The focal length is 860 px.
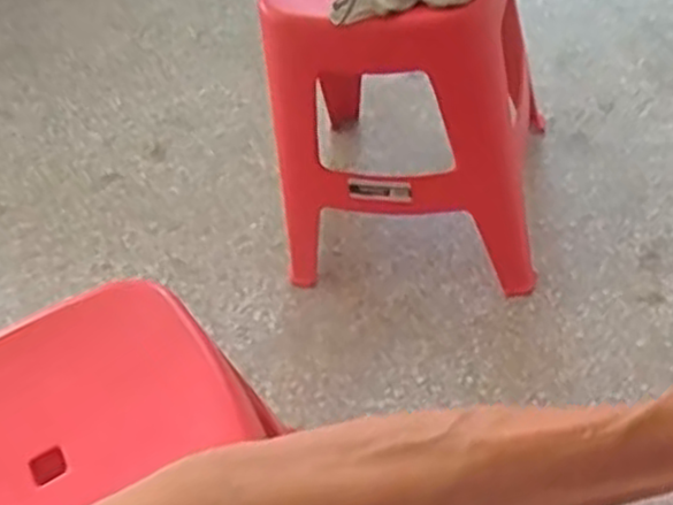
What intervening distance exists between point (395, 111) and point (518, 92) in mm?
403

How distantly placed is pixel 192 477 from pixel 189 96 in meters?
1.545

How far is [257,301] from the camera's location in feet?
4.706

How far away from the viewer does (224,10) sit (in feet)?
6.597

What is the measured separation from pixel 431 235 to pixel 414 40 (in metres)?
0.498

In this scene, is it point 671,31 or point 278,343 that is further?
point 671,31

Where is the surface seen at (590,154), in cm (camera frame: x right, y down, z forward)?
(44.2, -16.9, 146.2)

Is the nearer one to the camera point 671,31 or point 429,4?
point 429,4

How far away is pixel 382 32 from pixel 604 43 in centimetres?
82.5

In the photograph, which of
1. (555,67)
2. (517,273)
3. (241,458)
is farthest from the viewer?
(555,67)

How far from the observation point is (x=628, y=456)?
12.81 inches

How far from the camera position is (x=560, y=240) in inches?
53.93

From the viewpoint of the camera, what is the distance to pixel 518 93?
4.100 feet

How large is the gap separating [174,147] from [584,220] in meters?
0.810

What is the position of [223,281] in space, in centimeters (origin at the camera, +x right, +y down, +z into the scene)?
(-18.7, 4.6, 150.2)

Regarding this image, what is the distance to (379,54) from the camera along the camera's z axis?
1033 millimetres

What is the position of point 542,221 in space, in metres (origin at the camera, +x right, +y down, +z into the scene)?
(0.341, -0.051, 1.409)

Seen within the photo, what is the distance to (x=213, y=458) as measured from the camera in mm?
338

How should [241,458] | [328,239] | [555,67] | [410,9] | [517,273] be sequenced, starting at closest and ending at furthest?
[241,458] → [410,9] → [517,273] → [328,239] → [555,67]

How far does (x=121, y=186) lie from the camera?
1679 millimetres

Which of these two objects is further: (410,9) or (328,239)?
(328,239)

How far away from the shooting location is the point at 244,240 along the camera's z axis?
5.002 ft
